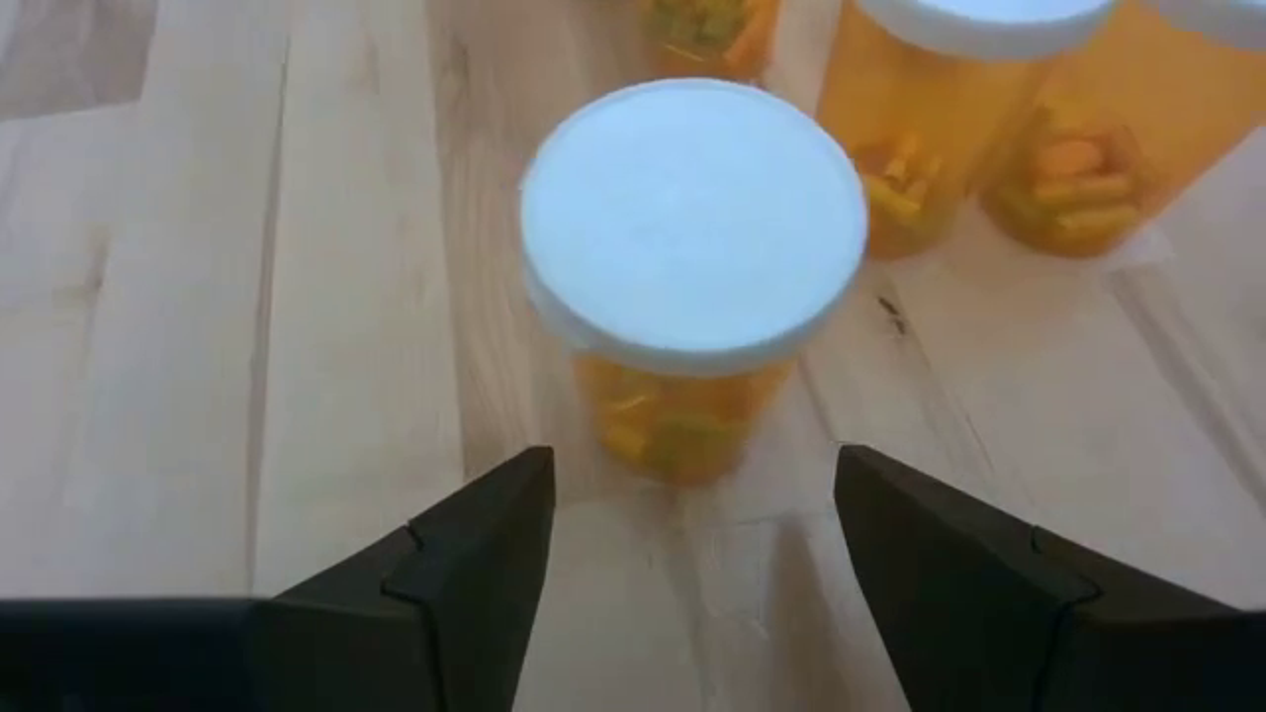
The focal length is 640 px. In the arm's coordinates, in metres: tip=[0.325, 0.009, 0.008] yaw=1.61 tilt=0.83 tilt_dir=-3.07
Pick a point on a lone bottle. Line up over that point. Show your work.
Lone bottle: at (691, 218)
Going straight down, the gripper lands at: (696, 467)
Gap right in the picture: about -0.002 m
Gap up in the picture: about 0.019 m
Picture right, in the arm's axes = (cos(yaw), sin(yaw)) = (cos(1.61), sin(1.61)) = (-0.039, 0.999)
Picture up, in the arm's axes = (-sin(yaw), cos(yaw)) = (-0.999, -0.039)
Move = gap right * picture right + gap up * picture up = -0.002 * (-0.039, 0.999) + 0.019 * (-0.999, -0.039) = (-0.019, -0.003) m
Target = tip + move = (0.325, 0.009) + (-0.019, -0.003) = (0.306, 0.006) m
Length of the move = sqrt((-0.019)^2 + (-0.003)^2) = 0.019 m
Lined up before the move (within 0.02 m)? 0.019 < 0.02, so yes
